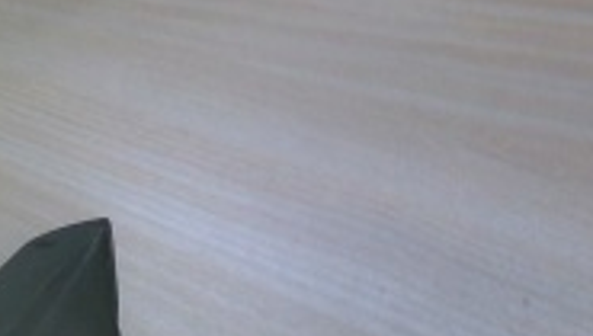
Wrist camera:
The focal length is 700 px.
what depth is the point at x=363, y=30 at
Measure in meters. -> That's 0.182 m.
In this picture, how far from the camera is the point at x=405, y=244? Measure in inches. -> Close to 5.9 in.
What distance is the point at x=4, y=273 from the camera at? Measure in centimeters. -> The depth is 8.4 cm.
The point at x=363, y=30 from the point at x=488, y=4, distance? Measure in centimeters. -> Somewhere around 3.1 cm.
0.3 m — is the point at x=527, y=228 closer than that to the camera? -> yes
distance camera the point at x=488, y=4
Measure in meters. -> Depth: 0.174 m.
